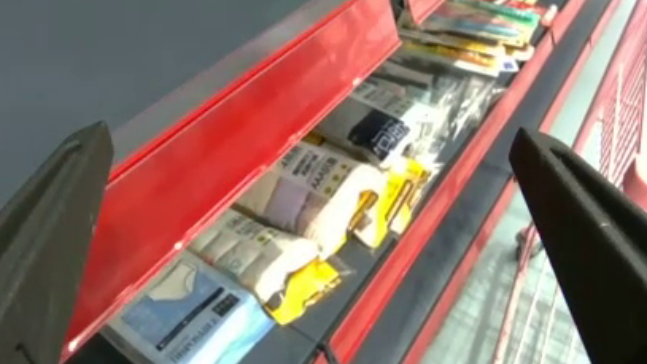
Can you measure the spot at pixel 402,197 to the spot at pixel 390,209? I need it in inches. about 0.9 inches
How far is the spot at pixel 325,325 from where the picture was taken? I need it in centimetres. about 61.1 centimetres
